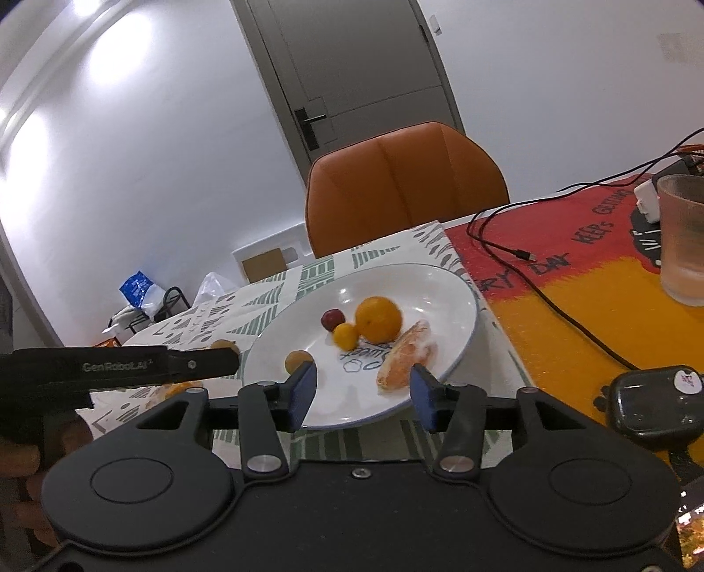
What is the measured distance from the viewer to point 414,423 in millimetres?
211

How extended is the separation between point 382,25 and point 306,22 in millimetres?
386

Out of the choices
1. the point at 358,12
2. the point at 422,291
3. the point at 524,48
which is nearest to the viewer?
the point at 422,291

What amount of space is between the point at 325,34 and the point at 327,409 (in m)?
1.74

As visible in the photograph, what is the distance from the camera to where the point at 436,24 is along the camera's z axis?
1.16m

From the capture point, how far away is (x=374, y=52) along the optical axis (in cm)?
133.3

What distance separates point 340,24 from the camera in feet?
4.12

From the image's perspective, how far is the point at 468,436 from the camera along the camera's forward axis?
0.07 m

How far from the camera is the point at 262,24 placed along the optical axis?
4.010ft

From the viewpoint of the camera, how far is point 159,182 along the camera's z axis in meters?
1.57

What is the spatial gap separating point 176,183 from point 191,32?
903mm

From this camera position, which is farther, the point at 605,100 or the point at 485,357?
the point at 605,100

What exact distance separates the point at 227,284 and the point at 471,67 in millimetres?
1638

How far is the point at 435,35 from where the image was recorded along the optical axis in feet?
4.05

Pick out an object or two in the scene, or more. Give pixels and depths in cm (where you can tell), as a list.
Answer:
- small yellow-brown fruit [296, 361]
- black cable [550, 299]
- plate [417, 286]: 31.5 cm

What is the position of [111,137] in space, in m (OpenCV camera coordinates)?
(-1.521, -0.934, 1.397)

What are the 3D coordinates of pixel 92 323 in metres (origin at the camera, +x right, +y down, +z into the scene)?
(-2.118, 0.256, 1.929)

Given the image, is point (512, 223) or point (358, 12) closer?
point (512, 223)
